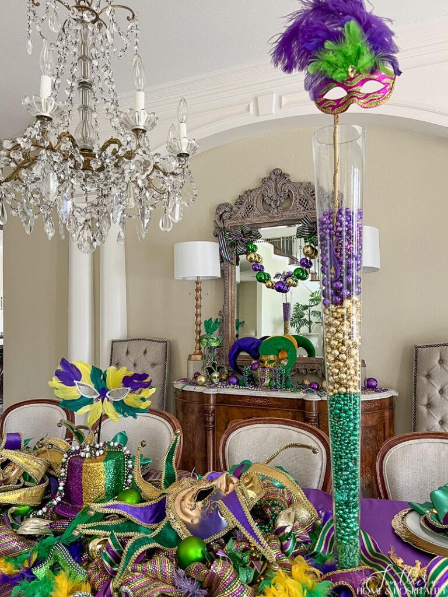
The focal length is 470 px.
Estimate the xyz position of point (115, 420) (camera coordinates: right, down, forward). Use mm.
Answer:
(-330, 373, 1428)

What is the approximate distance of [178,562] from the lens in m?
1.05

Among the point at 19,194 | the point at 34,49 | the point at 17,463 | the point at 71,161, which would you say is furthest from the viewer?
the point at 19,194

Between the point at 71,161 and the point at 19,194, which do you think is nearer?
the point at 71,161

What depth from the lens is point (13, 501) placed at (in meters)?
1.38

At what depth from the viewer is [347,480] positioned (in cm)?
98

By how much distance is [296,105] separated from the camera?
3.51m

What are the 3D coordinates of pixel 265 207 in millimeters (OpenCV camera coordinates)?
(336, -731, 3773)

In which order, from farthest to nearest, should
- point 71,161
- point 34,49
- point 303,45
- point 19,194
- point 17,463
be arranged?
point 19,194 > point 34,49 > point 71,161 > point 17,463 > point 303,45

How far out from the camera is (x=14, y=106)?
4168mm

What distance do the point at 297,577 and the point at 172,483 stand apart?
20.7 inches

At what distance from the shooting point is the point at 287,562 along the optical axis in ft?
3.43

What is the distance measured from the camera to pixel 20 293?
5.12 meters

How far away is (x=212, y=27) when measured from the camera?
3.07 metres

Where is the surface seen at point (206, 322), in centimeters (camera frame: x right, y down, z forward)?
(-14, 19, 368)

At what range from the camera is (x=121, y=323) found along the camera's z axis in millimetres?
4258

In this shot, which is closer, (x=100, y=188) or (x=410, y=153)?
(x=100, y=188)

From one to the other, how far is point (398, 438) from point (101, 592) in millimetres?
1239

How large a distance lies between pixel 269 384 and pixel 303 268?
911 mm

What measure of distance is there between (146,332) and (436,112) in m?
2.86

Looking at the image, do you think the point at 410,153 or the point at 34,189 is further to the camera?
the point at 410,153

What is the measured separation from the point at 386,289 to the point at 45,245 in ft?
11.4

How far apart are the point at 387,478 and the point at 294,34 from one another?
152 cm
